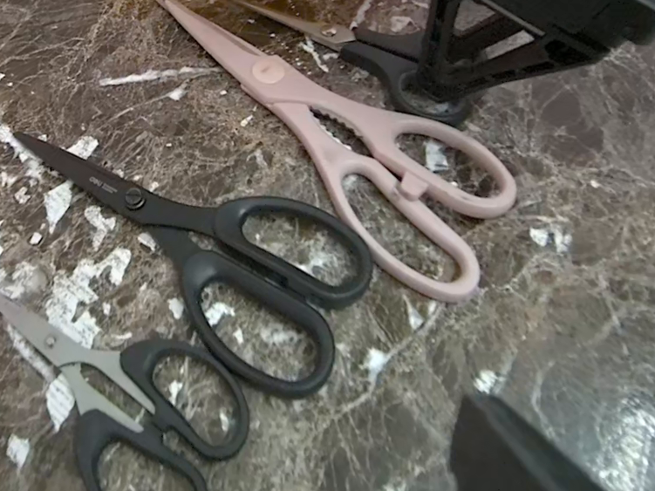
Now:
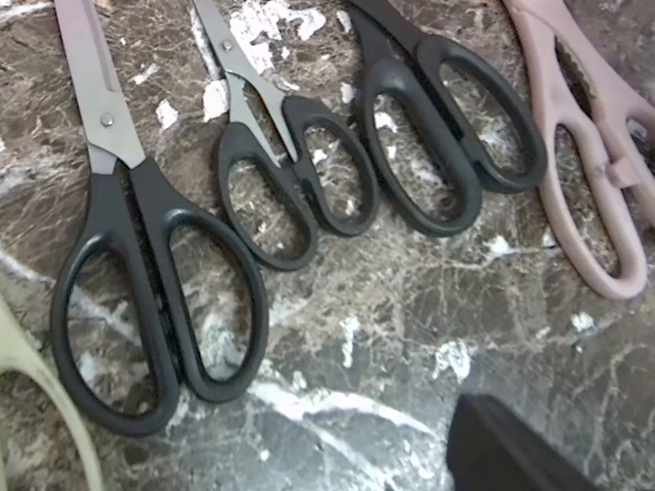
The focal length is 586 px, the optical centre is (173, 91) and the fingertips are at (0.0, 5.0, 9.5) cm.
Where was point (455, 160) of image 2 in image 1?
[293, 308]
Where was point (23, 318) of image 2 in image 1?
out of view
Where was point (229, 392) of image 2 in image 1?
out of view
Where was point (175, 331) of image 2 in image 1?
out of view
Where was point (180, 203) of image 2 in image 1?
out of view
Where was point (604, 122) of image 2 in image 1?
[378, 151]
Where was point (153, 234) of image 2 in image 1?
out of view
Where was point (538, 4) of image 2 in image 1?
[283, 90]
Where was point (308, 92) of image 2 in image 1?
[141, 333]
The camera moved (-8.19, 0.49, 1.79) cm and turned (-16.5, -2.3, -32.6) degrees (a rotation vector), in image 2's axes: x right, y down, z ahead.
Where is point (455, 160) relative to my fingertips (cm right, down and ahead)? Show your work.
Match in image 1: (293, 308)
Lens distortion: small
With the camera's turn undone = (293, 308) rotated by (16.5, 2.3, 32.6) degrees = (225, 173)
Parallax in x = 225 - 455 = -230 px
Pixels from centre = 225 - 173 = 52 px
Depth = (focal length * move right - pixels from centre * move ahead) / parallax = (586 * (-8.19) - 52 * 1.79) / (-230) = (-4799.34 - 93.08) / (-230) = -4892.42 / (-230) = 21.3 cm
Right of the camera = (x - centre x) * depth / focal length = (455 - 173) * 21.3 / 586 = 10.3 cm
Down from the camera = (y - centre y) * depth / focal length = (160 - 91) * 21.3 / 586 = 2.5 cm
From the fingertips = (right, down, depth) - fingertips = (10.3, 2.5, 21.3) - (0.0, 5.0, 9.5) = (10.3, -2.5, 11.8) cm
Would closing now pinch that exact spot? no
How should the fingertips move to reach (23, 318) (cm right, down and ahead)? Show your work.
Match in image 1: out of view, so can't triangulate
Depth by eye: about 17.9 cm
Right of the camera: about -4.5 cm
Down from the camera: about 6.5 cm
From the fingertips = (right, down, depth) - fingertips = (-4.5, 6.5, 17.9) - (0.0, 5.0, 9.5) = (-4.5, 1.5, 8.4) cm
Would closing now pinch that exact spot? no
